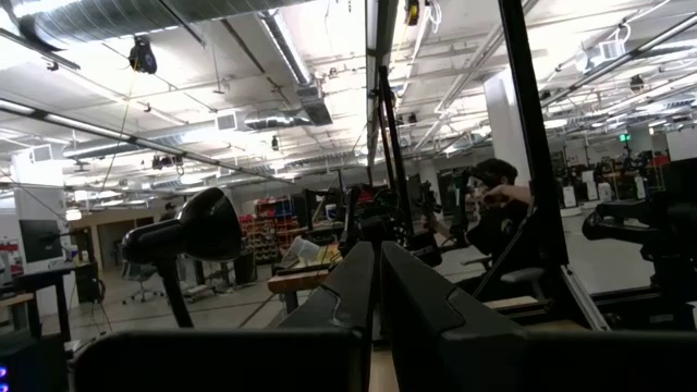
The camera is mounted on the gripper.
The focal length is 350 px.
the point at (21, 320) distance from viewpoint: 3.29 meters
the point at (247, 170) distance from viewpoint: 5.87 meters
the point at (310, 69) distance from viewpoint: 4.44 meters
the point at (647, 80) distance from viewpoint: 5.32 meters
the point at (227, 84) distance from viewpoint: 4.60 meters
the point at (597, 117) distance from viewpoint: 5.40 meters
